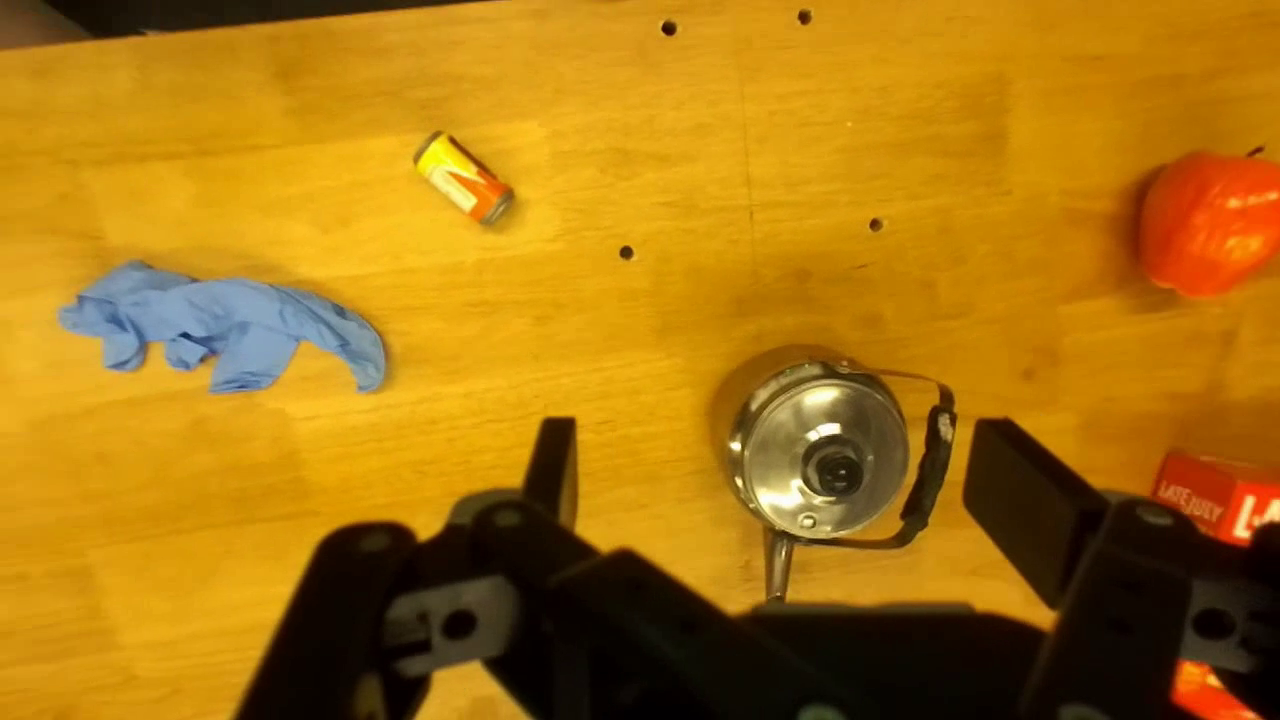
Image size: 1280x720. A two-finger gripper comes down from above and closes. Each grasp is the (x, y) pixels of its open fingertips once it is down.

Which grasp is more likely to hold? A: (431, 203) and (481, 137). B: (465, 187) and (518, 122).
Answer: A

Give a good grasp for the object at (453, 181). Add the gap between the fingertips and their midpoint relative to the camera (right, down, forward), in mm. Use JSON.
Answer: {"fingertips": [[441, 211], [492, 146]], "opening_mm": 49, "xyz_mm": [-104, -109, 432]}

